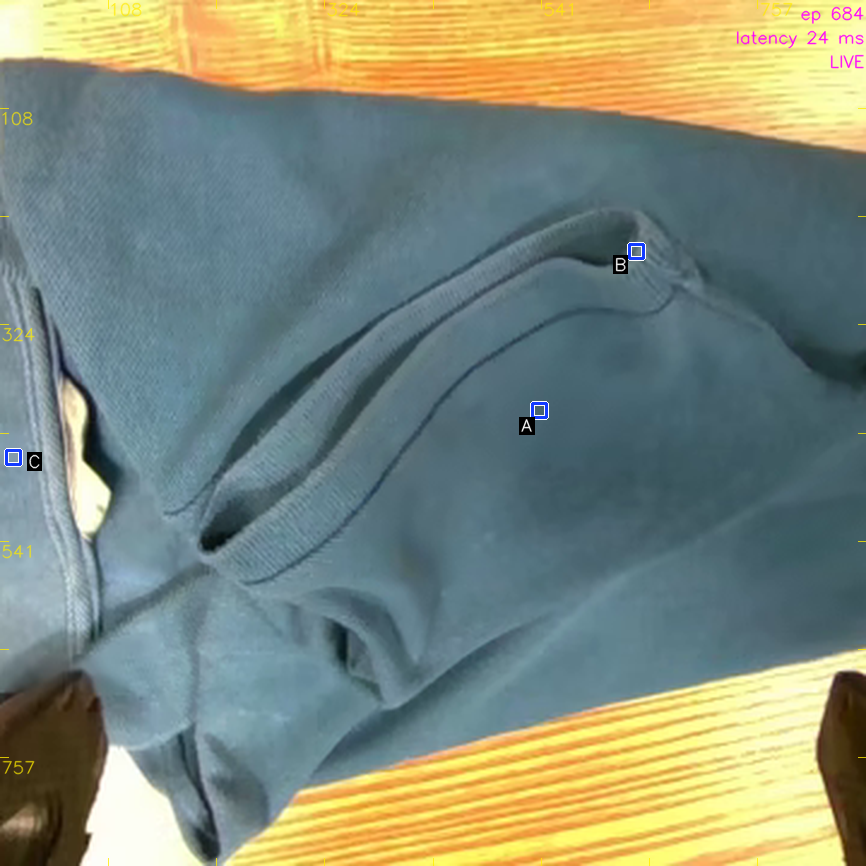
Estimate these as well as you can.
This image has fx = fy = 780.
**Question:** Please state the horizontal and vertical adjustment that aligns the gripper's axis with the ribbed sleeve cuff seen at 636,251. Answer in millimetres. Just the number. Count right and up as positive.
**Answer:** (+50, +19)

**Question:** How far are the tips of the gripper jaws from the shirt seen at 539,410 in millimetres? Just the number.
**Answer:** 159

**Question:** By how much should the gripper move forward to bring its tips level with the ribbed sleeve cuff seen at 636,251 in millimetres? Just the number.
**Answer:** 161

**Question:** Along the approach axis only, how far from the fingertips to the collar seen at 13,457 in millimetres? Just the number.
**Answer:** 127

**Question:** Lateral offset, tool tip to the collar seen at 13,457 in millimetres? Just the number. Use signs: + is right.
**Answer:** -131

